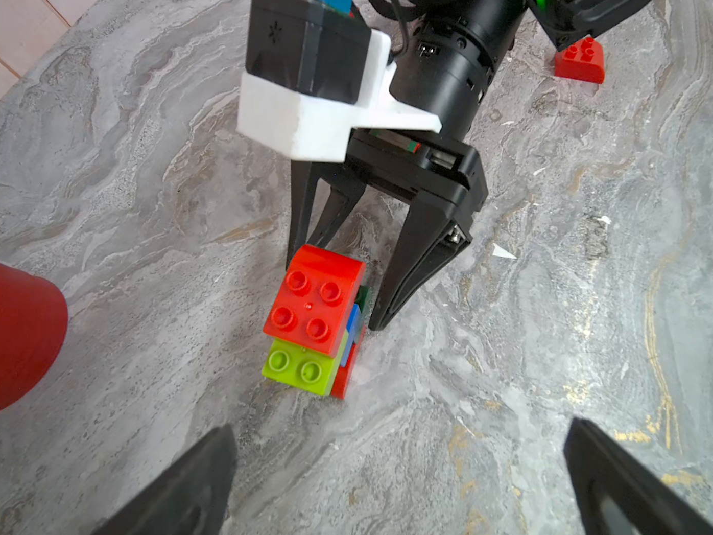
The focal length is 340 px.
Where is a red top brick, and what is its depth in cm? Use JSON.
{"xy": [315, 296], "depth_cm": 15.5}
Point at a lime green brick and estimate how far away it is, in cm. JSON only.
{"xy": [299, 367], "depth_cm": 15.9}
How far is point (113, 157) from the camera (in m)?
0.298
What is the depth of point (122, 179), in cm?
29.0
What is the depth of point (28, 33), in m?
0.333
